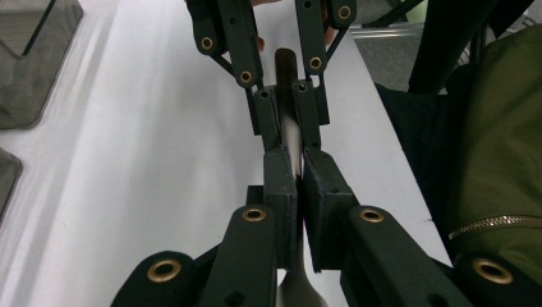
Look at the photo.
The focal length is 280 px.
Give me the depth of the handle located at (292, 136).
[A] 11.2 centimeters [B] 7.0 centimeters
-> [A] 11.2 centimeters
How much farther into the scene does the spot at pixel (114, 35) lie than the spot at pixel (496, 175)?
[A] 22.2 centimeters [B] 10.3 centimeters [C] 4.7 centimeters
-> [C] 4.7 centimeters
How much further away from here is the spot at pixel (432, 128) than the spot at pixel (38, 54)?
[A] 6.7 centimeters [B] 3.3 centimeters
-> [A] 6.7 centimeters
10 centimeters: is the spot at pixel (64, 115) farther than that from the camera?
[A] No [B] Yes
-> [B] Yes
